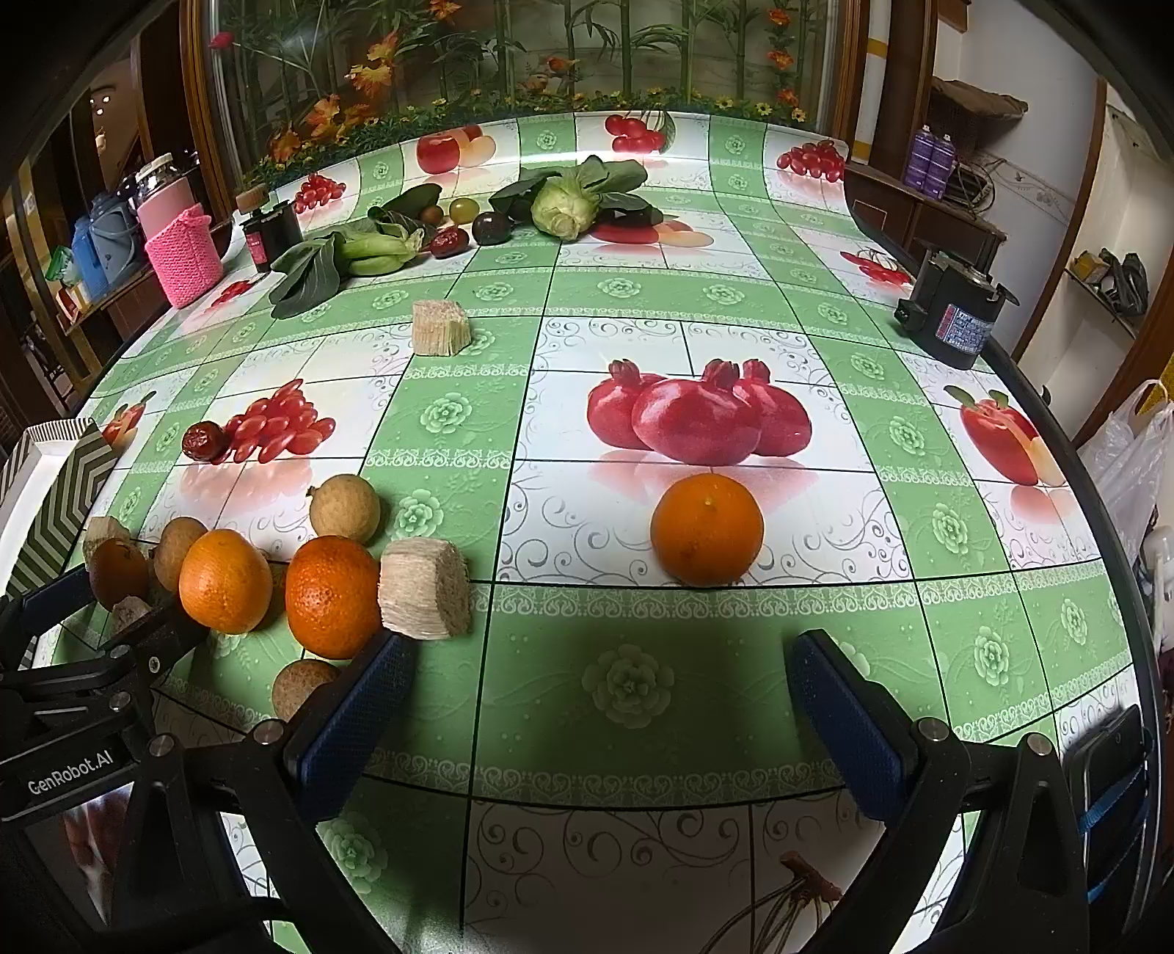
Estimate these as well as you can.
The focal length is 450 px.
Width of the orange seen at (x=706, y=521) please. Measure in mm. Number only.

29

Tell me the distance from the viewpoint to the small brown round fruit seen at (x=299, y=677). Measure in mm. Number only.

87

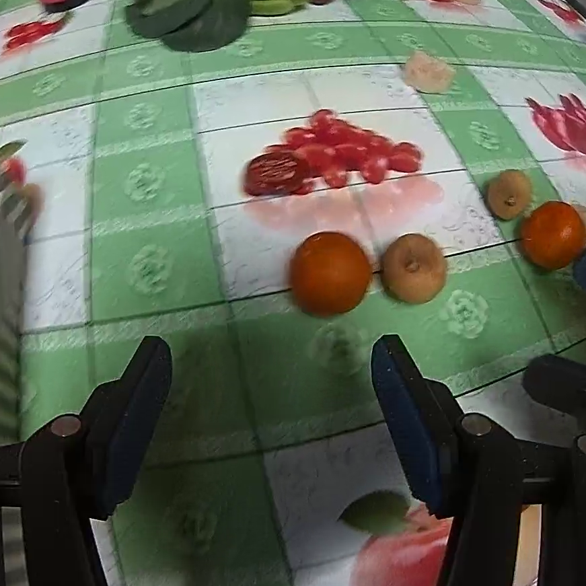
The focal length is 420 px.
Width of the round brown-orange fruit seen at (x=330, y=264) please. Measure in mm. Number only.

30

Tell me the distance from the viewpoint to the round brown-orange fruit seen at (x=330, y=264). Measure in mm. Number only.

143

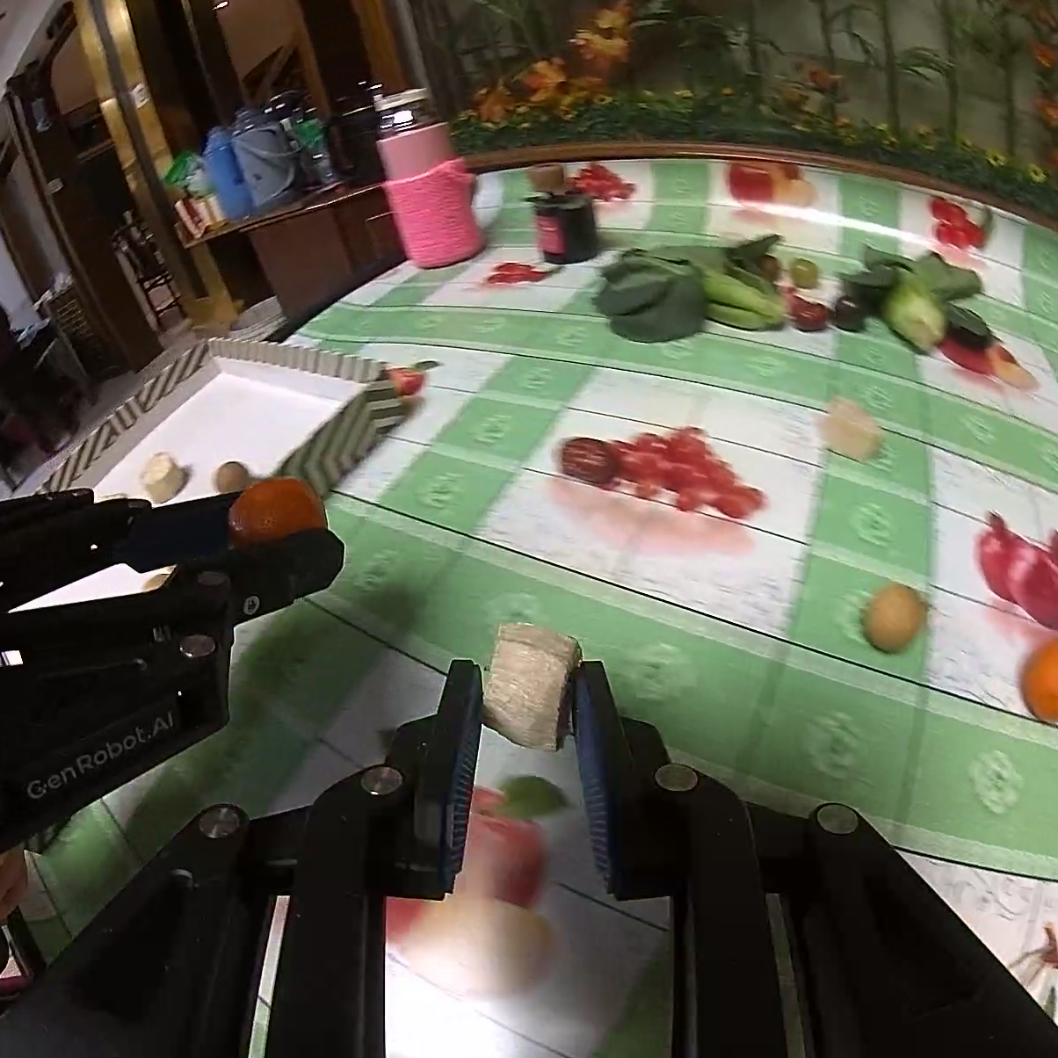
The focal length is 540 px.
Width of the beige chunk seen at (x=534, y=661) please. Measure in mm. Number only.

17

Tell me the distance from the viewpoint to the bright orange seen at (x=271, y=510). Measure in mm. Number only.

145

